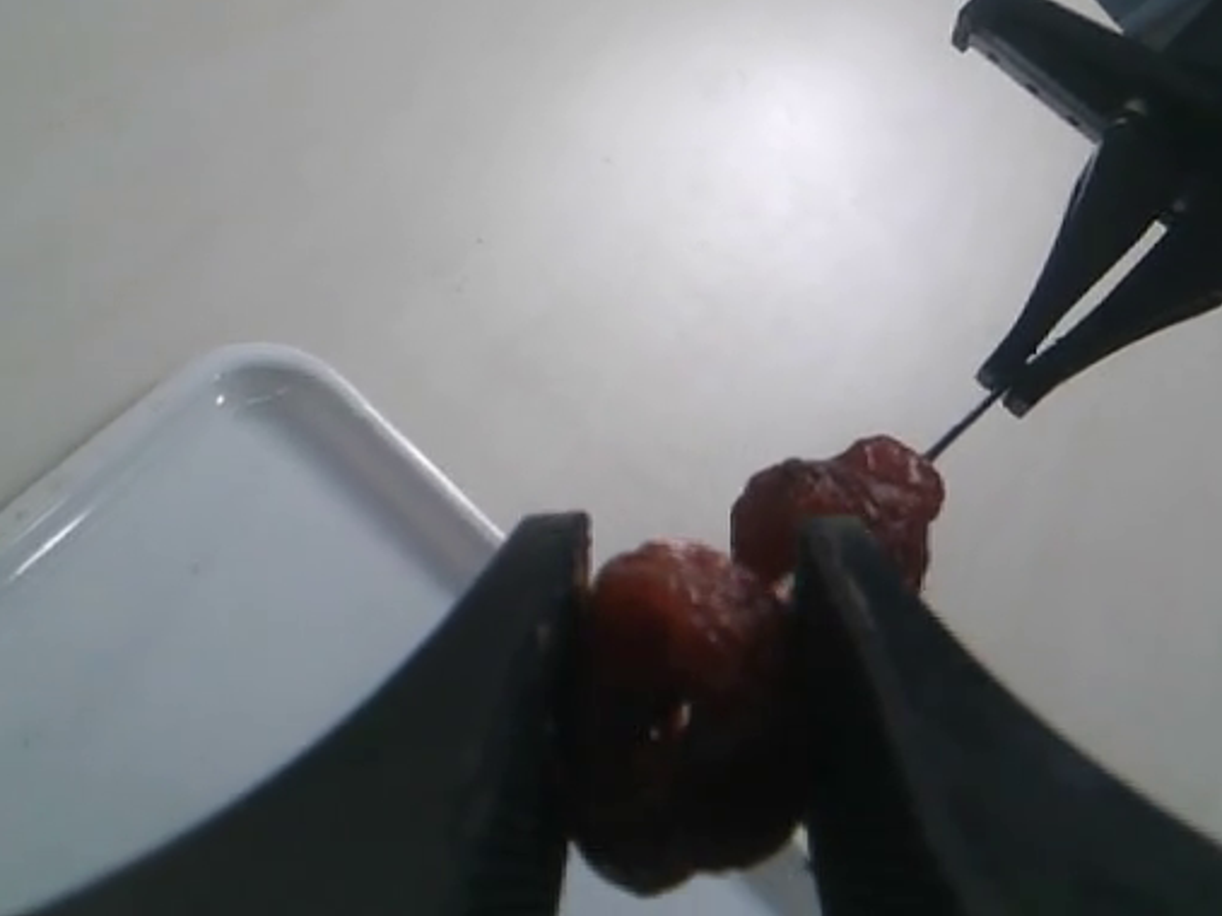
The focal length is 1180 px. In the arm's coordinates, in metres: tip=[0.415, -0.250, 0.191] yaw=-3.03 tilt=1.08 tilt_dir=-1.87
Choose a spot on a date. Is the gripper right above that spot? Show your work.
Date: pixel (685, 717)
Where the gripper would land: (703, 602)
Error right in the picture ≈ -0.008 m
Error up in the picture ≈ -0.013 m
Picture right, in the arm's axes = (cos(yaw), sin(yaw)) = (cos(-3.03), sin(-3.03)) = (-0.994, -0.111)
Picture up, in the arm's axes = (-sin(yaw), cos(yaw)) = (0.111, -0.994)
Move = error right × picture right + error up × picture up = -0.008 × (-0.994, -0.111) + (-0.013) × (0.111, -0.994) = (0.007, 0.014) m
New position = tip + move = (0.415, -0.250) + (0.007, 0.014) = (0.422, -0.236) m
Length of the move = √(0.007² + 0.014²) = 0.016 m
Lined up (within 0.02 m)? 0.016 < 0.02, so yes
